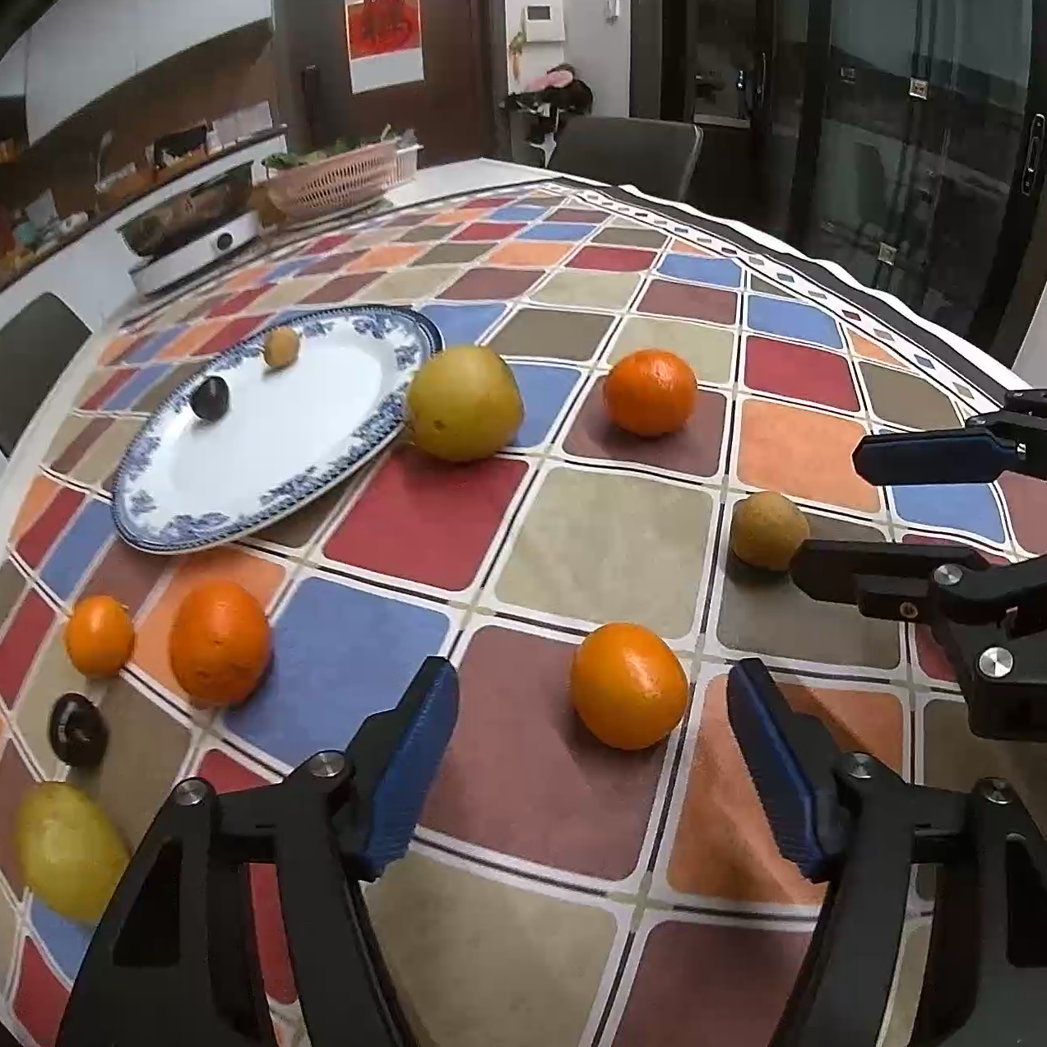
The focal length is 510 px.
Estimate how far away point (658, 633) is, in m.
0.16
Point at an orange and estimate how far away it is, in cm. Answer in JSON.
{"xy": [629, 686], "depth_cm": 12.0}
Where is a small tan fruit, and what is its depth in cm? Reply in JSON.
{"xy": [280, 346], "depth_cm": 25.9}
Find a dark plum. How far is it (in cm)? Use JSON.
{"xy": [210, 398], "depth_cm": 23.2}
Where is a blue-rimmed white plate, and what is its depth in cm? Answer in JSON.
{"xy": [327, 464], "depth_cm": 19.5}
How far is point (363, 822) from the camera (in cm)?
6.4
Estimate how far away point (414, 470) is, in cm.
20.8
